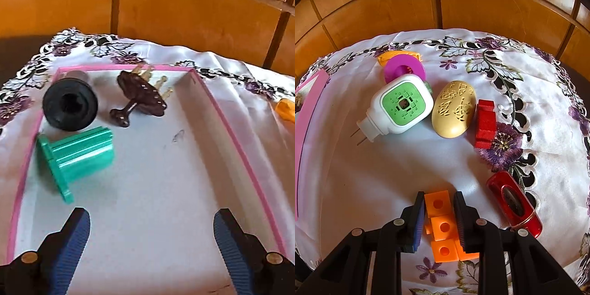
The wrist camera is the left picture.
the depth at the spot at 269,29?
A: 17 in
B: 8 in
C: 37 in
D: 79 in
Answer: A: 17 in
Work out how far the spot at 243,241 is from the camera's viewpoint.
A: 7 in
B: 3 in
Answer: B: 3 in
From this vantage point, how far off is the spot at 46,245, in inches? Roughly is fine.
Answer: 3 in
